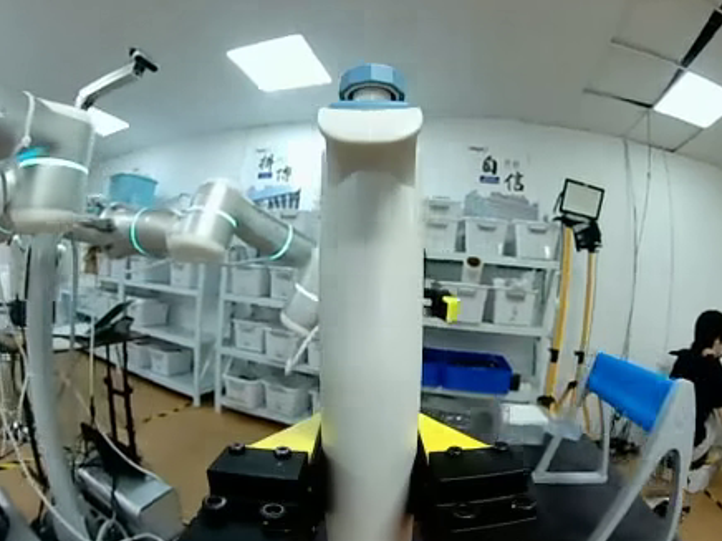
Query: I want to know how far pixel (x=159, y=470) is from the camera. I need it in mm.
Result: That's 1463 mm.
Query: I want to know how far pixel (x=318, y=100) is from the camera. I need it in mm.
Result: That's 2704 mm.
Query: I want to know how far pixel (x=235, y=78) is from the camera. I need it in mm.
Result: That's 2358 mm.
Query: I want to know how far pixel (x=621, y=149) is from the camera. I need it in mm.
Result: That's 2297 mm.
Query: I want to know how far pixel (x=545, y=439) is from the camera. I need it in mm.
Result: That's 713 mm.
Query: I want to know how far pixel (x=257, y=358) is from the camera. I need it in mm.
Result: That's 2384 mm.
